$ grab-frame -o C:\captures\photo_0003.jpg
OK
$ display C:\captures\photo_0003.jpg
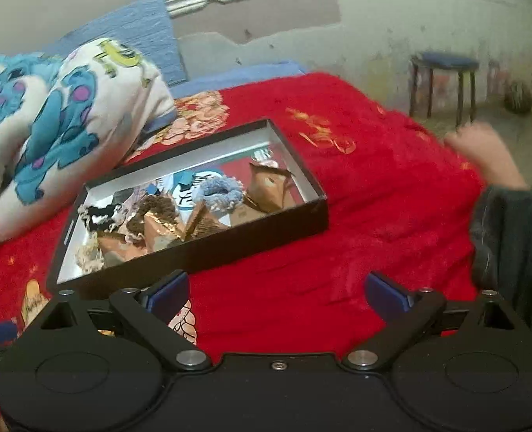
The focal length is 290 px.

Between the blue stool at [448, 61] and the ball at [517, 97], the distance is forty-two inches.
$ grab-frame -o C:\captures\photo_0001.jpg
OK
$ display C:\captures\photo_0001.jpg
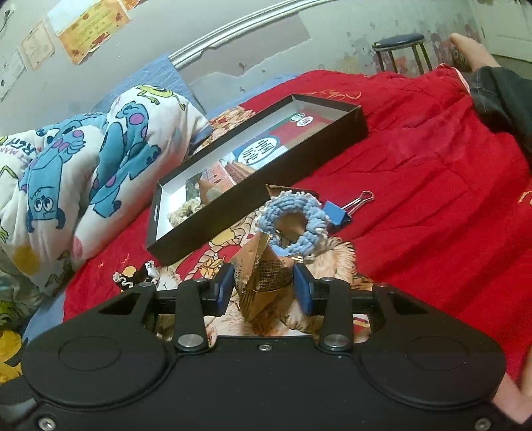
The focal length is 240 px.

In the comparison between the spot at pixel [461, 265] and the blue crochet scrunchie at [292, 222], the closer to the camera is the spot at pixel [461, 265].
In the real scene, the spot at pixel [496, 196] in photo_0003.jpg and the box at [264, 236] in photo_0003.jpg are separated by nine inches, point to point.
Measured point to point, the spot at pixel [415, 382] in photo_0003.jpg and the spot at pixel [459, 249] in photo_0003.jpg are nine inches apart.
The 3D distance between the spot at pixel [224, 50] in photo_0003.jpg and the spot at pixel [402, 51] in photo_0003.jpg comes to thirty-four inches.
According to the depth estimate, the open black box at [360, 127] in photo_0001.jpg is eleven inches from the camera.
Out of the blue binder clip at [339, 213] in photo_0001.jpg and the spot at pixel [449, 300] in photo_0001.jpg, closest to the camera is the spot at pixel [449, 300] in photo_0001.jpg.
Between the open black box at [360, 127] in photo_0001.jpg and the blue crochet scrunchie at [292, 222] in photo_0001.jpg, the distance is seven inches.
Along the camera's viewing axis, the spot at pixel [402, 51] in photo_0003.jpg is forty-six inches out.
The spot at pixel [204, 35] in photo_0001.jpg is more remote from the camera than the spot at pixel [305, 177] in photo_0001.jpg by twenty-seven inches.
